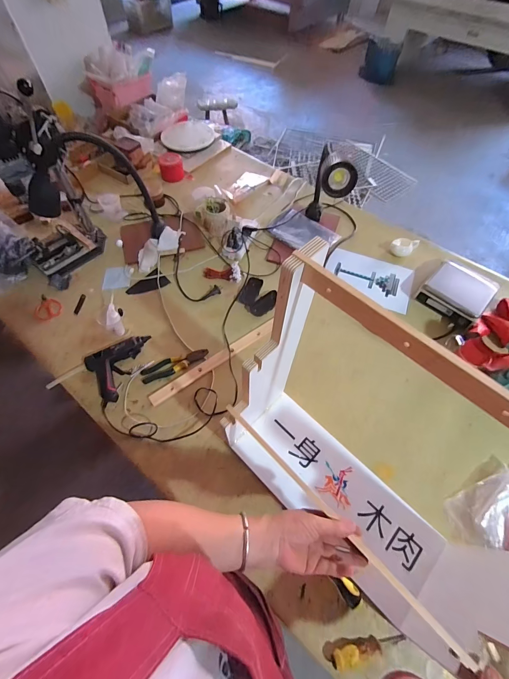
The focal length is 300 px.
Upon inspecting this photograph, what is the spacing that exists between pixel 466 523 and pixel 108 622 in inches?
30.13

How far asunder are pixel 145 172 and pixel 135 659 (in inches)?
56.66

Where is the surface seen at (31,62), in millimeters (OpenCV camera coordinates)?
(-911, -1131, 1208)

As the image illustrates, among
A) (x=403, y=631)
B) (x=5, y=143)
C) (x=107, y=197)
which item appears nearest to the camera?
(x=403, y=631)

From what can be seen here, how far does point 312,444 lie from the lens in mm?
721

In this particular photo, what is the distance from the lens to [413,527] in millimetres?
637

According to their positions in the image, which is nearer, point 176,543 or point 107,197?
point 176,543

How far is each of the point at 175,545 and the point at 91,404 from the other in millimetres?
548

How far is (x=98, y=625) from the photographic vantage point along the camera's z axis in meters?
0.179

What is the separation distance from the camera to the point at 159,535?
1.127 ft

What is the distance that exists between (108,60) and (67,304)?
127.8 centimetres

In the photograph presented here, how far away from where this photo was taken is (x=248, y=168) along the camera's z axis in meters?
1.304

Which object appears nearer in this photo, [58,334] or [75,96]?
[58,334]

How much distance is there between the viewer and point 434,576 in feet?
1.899

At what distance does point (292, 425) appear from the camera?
0.743 metres

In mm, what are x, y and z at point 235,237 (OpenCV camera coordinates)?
(-66, -351, 1021)

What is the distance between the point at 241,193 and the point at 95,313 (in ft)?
2.403

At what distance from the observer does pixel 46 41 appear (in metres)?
1.195

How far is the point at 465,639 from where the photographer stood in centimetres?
42.6

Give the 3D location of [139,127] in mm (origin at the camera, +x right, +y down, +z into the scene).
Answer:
(-517, -950, 1323)

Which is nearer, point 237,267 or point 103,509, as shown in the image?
point 103,509

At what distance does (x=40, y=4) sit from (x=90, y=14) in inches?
8.12

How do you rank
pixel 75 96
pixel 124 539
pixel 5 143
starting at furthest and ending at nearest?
pixel 75 96 > pixel 5 143 > pixel 124 539
